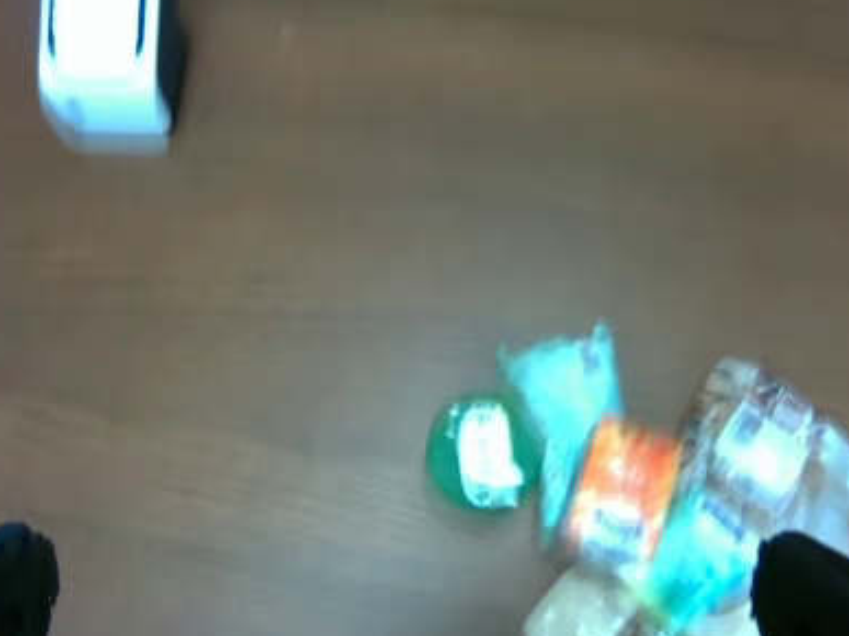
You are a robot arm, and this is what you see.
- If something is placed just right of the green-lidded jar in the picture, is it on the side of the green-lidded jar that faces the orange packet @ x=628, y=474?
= yes
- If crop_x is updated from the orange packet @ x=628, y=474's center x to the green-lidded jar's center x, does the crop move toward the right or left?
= left
